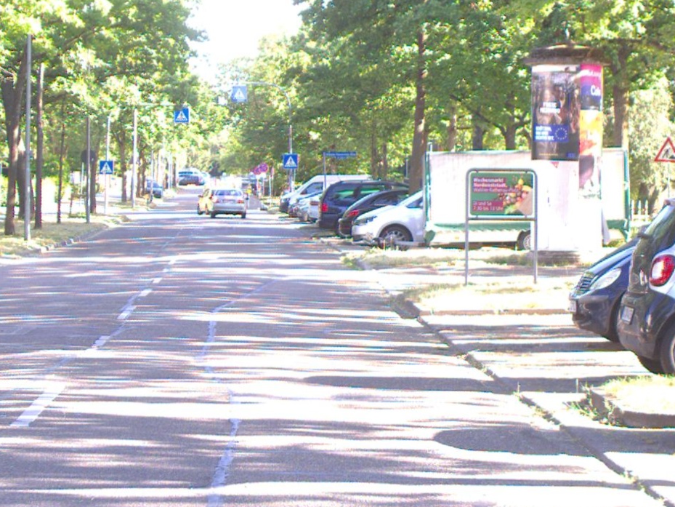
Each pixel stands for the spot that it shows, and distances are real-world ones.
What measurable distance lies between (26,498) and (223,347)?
38.5 ft

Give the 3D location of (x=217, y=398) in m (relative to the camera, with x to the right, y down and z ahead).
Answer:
(-0.85, 1.02, 17.73)

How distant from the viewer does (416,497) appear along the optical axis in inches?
493

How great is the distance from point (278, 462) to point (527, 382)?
657 cm

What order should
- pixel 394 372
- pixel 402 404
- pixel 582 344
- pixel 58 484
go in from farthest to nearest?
pixel 582 344 → pixel 394 372 → pixel 402 404 → pixel 58 484

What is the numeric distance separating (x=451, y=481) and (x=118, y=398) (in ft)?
16.2

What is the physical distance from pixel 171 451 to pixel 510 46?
150 ft

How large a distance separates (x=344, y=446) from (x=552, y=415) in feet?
9.47

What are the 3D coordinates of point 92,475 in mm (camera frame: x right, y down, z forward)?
(-1273, 1146, 12920)

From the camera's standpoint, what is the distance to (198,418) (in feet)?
52.8

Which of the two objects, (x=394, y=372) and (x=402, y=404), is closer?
(x=402, y=404)

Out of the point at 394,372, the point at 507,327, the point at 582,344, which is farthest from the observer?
the point at 507,327

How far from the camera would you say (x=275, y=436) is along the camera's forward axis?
15201 mm

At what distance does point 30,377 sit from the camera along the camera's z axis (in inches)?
772

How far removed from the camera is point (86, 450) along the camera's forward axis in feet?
46.3

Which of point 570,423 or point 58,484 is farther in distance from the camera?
point 570,423

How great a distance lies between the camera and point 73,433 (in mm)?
14986

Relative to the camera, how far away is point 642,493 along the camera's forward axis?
12661 mm

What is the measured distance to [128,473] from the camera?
1309 cm

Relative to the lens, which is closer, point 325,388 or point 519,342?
point 325,388

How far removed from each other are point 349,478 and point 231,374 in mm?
7041

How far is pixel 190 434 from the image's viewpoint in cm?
1504

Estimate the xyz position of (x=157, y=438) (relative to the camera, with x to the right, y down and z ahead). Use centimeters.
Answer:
(-107, 109, 1477)
